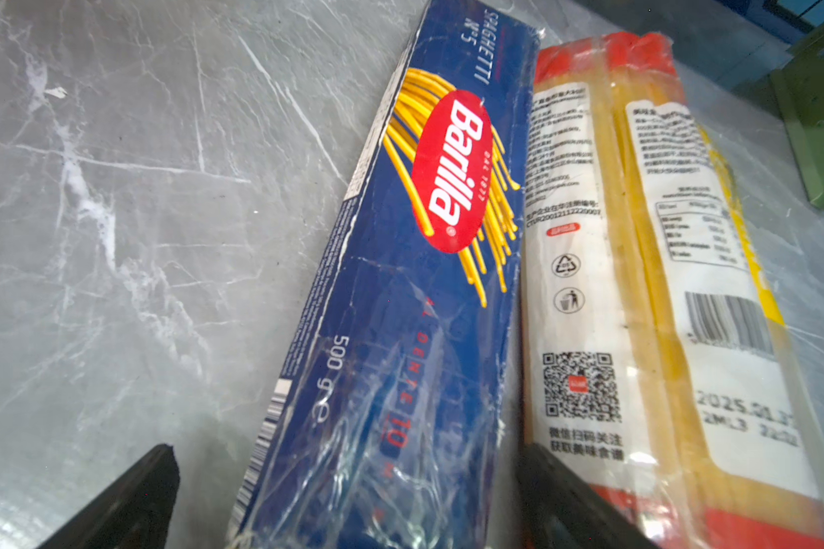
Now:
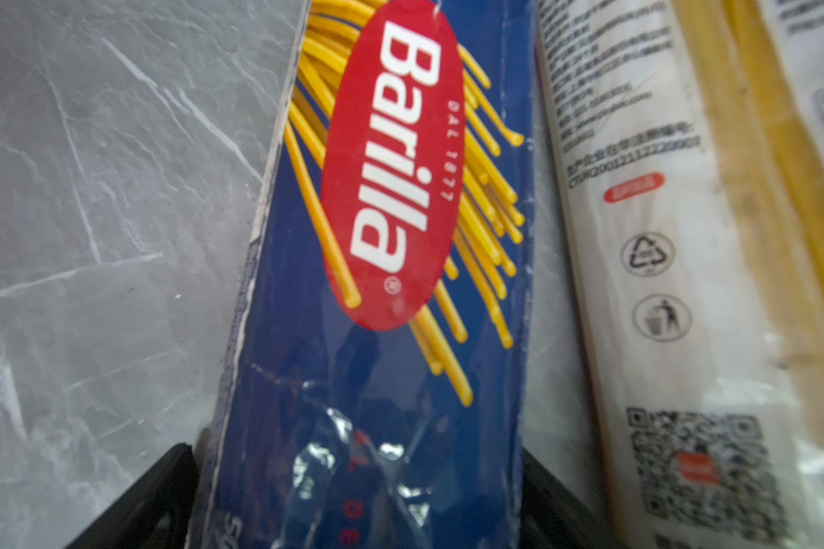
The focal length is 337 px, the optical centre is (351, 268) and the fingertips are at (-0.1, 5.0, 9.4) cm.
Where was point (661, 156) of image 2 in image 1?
[580, 215]
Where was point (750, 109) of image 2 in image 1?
[626, 203]
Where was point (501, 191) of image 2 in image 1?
[506, 208]
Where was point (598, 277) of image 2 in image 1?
[536, 278]
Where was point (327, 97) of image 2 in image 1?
[417, 127]
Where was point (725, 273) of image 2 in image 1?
[603, 279]
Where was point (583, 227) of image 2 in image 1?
[532, 249]
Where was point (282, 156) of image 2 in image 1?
[381, 150]
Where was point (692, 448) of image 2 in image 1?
[576, 372]
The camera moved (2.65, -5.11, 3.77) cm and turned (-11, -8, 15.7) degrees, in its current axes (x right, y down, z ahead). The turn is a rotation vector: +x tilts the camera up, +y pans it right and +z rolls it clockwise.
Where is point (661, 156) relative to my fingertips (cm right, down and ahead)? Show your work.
Match in image 1: (580, 215)
Lens distortion: small
With the camera's turn undone = (580, 215) rotated by (11, 8, -15.7) degrees = (639, 55)
Parallax in y = 55 − 156 = -101 px
Pixels from centre = 55 − 268 = -213 px
Depth = (focal length × move down − pixels from centre × move ahead) / parallax = (337 × (-5.11) − (-213) × 3.77) / (-101) = (-1722.07 − (-803.01)) / (-101) = -919.06 / (-101) = 9.1 cm
Right of the camera ≈ 8.4 cm
Down from the camera ≈ -2.8 cm
Offset = (right, down, depth) − fingertips = (8.4, -2.8, 9.1) − (-0.1, 5.0, 9.4) = (8.5, -7.8, -0.3) cm
If I closed now, would that point be between the fingertips? no
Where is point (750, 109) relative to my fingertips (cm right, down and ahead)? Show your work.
Match in image 1: (626, 203)
Lens distortion: small
With the camera's turn undone = (626, 203) rotated by (11, 8, -15.7) degrees = (699, 19)
Parallax in y = 19 − 109 = -90 px
Pixels from centre = 19 − 268 = -249 px
Depth = (focal length × move down − pixels from centre × move ahead) / parallax = (337 × (-5.11) − (-249) × 3.77) / (-90) = (-1722.07 − (-938.73)) / (-90) = -783.34 / (-90) = 8.7 cm
Right of the camera ≈ 10.3 cm
Down from the camera ≈ -3.8 cm
Offset = (right, down, depth) − fingertips = (10.3, -3.8, 8.7) − (-0.1, 5.0, 9.4) = (10.4, -8.8, -0.7) cm
If I closed now, would that point be between the fingertips? no
